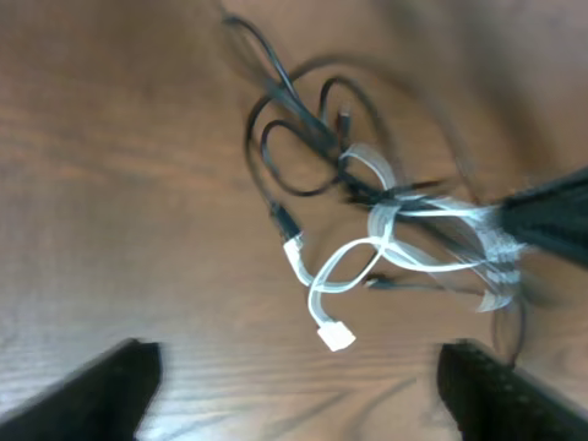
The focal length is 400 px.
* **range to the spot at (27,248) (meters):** 0.26
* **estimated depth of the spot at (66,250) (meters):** 0.27
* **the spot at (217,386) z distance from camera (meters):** 0.32
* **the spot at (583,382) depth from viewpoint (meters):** 0.54
